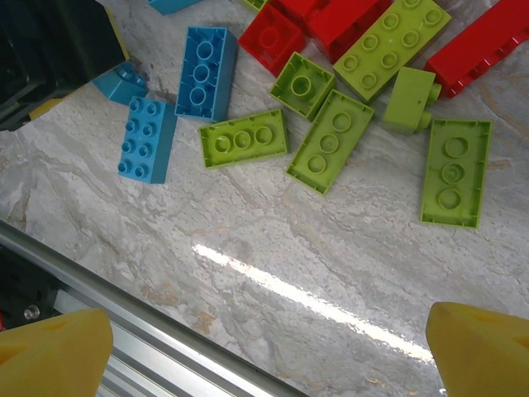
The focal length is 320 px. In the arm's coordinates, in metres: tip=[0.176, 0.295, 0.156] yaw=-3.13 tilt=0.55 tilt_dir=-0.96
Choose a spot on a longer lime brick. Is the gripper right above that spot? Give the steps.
Longer lime brick: at (340, 123)
Where the gripper would land: (334, 249)
Offset right in the picture ~ 0.008 m
Offset up in the picture ~ 0.085 m
Picture right, in the arm's axes = (cos(yaw), sin(yaw)) = (cos(-3.13), sin(-3.13)) = (-1.000, -0.012)
Picture up, in the arm's axes = (-sin(yaw), cos(yaw)) = (0.012, -1.000)
Move = offset right * picture right + offset up * picture up = 0.008 * (-1.000, -0.012) + 0.085 * (0.012, -1.000) = (-0.007, -0.085) m
Target = tip + move = (0.176, 0.295) + (-0.007, -0.085) = (0.169, 0.210) m
Length of the move = sqrt((-0.007)**2 + (-0.085)**2) = 0.085 m
Lined up (within 0.02 m)? 0.085 >= 0.02, so no
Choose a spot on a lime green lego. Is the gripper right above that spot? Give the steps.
Lime green lego: at (410, 22)
Where the gripper would land: (334, 249)
Offset right in the picture ~ 0.051 m
Offset up in the picture ~ 0.138 m
Picture right, in the arm's axes = (cos(yaw), sin(yaw)) = (cos(-3.13), sin(-3.13)) = (-1.000, -0.012)
Picture up, in the arm's axes = (-sin(yaw), cos(yaw)) = (0.012, -1.000)
Move = offset right * picture right + offset up * picture up = 0.051 * (-1.000, -0.012) + 0.138 * (0.012, -1.000) = (-0.049, -0.139) m
Target = tip + move = (0.176, 0.295) + (-0.049, -0.139) = (0.127, 0.156) m
Length of the move = sqrt((-0.049)**2 + (-0.139)**2) = 0.147 m
Lined up (within 0.02 m)? 0.147 >= 0.02, so no
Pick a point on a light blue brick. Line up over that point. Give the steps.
Light blue brick: at (151, 124)
Where the gripper would land: (334, 249)
Offset right in the picture ~ -0.130 m
Offset up in the picture ~ 0.095 m
Picture right, in the arm's axes = (cos(yaw), sin(yaw)) = (cos(-3.13), sin(-3.13)) = (-1.000, -0.012)
Picture up, in the arm's axes = (-sin(yaw), cos(yaw)) = (0.012, -1.000)
Move = offset right * picture right + offset up * picture up = -0.130 * (-1.000, -0.012) + 0.095 * (0.012, -1.000) = (0.131, -0.093) m
Target = tip + move = (0.176, 0.295) + (0.131, -0.093) = (0.307, 0.202) m
Length of the move = sqrt(0.131**2 + (-0.093)**2) = 0.161 m
Lined up to begin with (within 0.02 m)? 0.161 >= 0.02, so no
